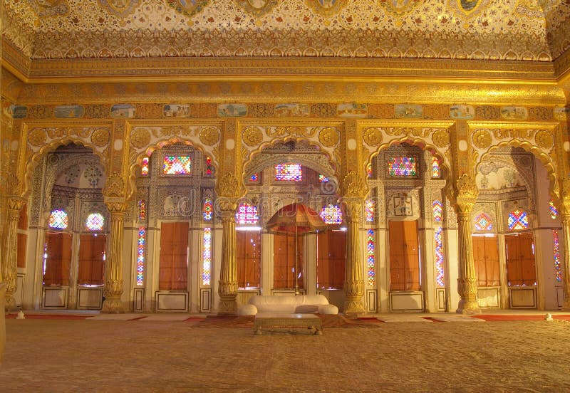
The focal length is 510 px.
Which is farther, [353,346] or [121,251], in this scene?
[121,251]

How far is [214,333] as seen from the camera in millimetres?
7438

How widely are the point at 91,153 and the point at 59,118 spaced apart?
2440 millimetres

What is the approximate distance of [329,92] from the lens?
11.6 metres

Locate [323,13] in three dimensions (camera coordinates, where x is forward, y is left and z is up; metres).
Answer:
(11.18, -0.84, 4.03)

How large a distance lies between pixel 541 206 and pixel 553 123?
116 inches

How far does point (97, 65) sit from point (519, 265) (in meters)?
12.1

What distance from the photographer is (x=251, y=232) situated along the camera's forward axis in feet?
46.2

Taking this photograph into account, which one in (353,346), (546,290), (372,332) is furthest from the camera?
(546,290)

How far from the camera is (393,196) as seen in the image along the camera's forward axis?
14.2m

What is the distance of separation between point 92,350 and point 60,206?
9.85 metres

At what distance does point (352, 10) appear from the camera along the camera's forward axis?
11172mm

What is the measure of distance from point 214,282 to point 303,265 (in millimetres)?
2447

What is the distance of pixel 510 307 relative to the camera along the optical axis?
46.3 feet

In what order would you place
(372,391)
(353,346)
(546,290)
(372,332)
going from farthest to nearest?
1. (546,290)
2. (372,332)
3. (353,346)
4. (372,391)

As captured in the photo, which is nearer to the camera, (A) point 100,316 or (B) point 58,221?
(A) point 100,316

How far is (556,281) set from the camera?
44.2 feet

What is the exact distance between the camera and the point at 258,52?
11.4 meters

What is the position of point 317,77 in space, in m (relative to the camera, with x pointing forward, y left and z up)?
(11.27, -0.72, 2.66)

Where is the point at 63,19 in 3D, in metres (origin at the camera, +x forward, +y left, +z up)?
(11.19, 4.89, 3.91)

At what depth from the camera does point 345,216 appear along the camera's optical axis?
1141 cm

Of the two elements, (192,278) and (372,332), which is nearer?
(372,332)

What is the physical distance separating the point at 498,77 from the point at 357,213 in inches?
173
